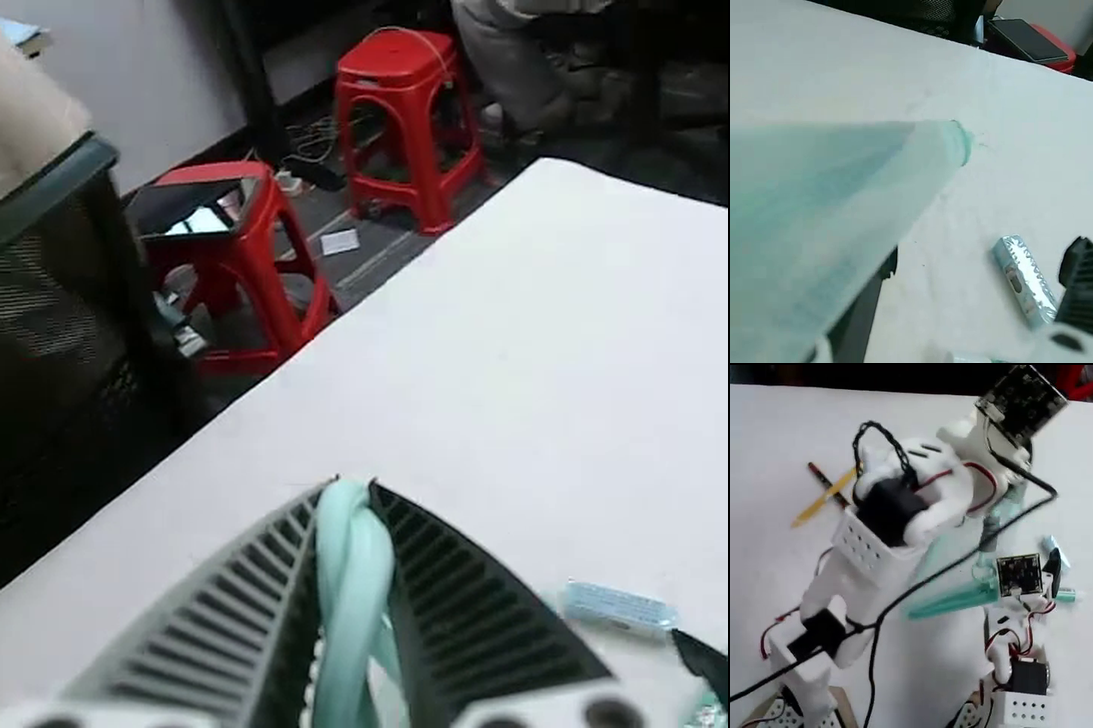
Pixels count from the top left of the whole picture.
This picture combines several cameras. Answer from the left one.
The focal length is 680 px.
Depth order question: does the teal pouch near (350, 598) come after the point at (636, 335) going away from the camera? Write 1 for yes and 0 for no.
0

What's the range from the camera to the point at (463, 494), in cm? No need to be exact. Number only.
43

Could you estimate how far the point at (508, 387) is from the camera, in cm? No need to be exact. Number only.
47

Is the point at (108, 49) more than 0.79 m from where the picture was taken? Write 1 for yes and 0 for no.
1

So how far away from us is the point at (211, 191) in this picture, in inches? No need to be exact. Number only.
49

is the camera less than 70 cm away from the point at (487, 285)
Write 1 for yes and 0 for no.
1

